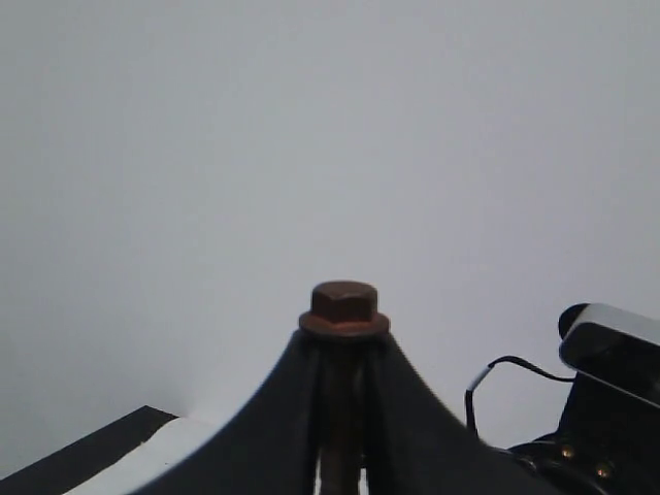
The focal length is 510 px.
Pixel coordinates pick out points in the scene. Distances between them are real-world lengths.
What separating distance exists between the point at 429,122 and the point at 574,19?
0.16 meters

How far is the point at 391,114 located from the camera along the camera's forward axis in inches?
21.46

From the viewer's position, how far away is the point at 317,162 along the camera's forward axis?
58.3 cm

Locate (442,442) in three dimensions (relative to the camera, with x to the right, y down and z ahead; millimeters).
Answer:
(16, 31, 73)

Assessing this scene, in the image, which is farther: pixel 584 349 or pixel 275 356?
pixel 275 356

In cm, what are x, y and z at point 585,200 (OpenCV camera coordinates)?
(25.0, -2.4, 50.4)

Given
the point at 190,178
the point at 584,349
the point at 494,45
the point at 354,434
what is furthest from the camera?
the point at 190,178

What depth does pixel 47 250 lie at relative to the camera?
0.75 m

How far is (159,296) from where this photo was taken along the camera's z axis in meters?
0.71

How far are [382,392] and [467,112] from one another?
473mm

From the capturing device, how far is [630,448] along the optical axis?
0.633 ft

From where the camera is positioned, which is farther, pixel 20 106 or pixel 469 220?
pixel 20 106

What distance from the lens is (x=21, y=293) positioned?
2.585ft

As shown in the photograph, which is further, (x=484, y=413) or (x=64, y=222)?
(x=64, y=222)

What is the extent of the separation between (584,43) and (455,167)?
0.528 feet

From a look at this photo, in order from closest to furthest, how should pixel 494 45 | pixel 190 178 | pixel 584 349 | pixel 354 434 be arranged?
pixel 354 434 < pixel 584 349 < pixel 494 45 < pixel 190 178

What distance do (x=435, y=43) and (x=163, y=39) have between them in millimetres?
320

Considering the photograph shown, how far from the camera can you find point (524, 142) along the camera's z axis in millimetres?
510

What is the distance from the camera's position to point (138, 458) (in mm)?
653

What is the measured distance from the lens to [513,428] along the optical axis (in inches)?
22.29

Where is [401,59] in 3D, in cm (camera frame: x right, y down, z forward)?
(7.3, -17.2, 53.0)

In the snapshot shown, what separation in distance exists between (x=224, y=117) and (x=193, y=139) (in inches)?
2.07

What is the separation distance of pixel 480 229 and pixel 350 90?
20.5 centimetres
